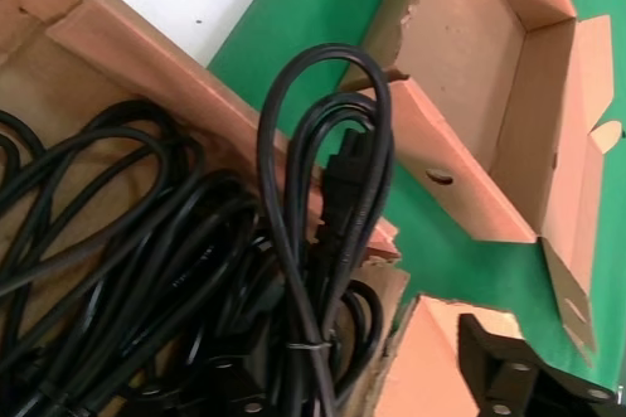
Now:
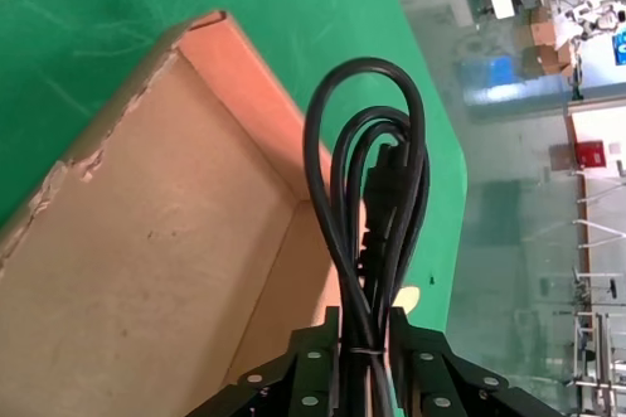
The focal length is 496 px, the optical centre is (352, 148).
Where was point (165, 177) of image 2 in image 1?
out of view
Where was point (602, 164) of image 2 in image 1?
out of view
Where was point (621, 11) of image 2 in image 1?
out of view
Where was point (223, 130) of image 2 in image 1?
out of view
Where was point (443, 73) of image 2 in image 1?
hidden
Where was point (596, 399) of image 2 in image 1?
out of view
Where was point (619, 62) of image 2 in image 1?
out of view
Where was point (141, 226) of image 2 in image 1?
[442, 19]
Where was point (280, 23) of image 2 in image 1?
out of view
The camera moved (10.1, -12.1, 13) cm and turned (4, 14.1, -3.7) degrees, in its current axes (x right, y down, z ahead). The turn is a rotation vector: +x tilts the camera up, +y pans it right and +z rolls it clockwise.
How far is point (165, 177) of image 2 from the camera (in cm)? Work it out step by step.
In image 1: out of view, so can't triangulate
Estimated depth: about 30.8 cm
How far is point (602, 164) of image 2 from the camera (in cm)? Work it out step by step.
In image 1: out of view, so can't triangulate
Estimated depth: about 721.9 cm
